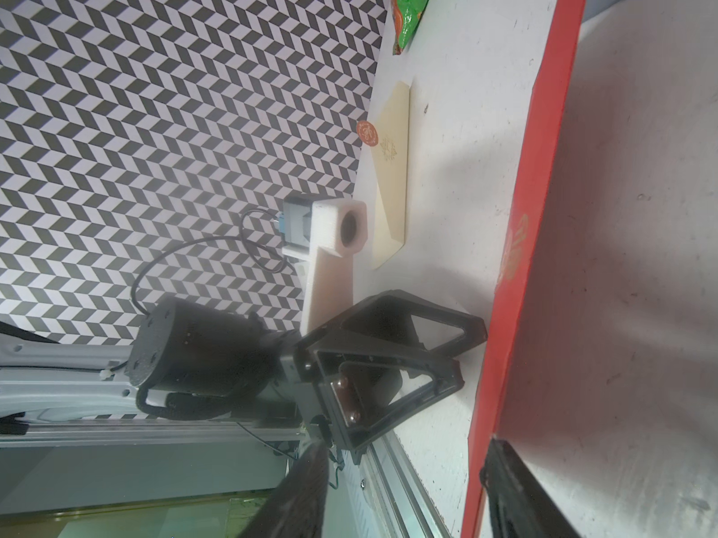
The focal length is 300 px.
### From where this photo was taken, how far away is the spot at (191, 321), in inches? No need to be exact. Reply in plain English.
Seen from the camera, the spot at (191, 321) lies at a depth of 8 in.

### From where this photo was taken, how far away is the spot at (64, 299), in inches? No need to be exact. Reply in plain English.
Seen from the camera, the spot at (64, 299) lies at a depth of 23 in.

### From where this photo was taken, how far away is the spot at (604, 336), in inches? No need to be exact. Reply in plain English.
Seen from the camera, the spot at (604, 336) lies at a depth of 5 in.

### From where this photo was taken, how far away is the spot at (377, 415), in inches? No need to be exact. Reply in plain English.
Seen from the camera, the spot at (377, 415) lies at a depth of 6 in.

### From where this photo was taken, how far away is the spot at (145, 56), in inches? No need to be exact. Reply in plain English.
Seen from the camera, the spot at (145, 56) lies at a depth of 21 in.

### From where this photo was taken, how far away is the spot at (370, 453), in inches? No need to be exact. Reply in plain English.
Seen from the camera, the spot at (370, 453) lies at a depth of 12 in.

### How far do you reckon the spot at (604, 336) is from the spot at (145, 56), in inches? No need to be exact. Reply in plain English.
The distance separating the spot at (604, 336) and the spot at (145, 56) is roughly 28 in.

